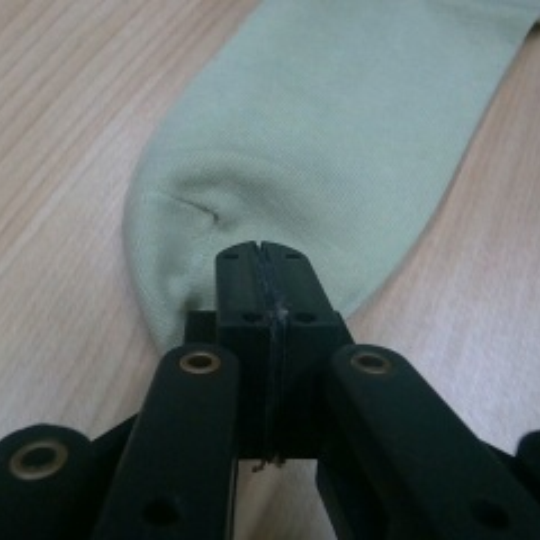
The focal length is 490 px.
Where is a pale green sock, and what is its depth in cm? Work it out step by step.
Position in the image: (311, 138)
Endpoints: (214, 59), (429, 215)
Size in the image = sqrt((429 - 214)**2 + (215 - 59)**2) = 266 px
Actual size ~ 7.8 cm
Depth = focal length * actual size / size in the image = 490 * 7.8 / 266 = 14.4 cm
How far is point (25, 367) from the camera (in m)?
0.11
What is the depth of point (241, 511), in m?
0.10
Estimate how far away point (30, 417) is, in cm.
10.5
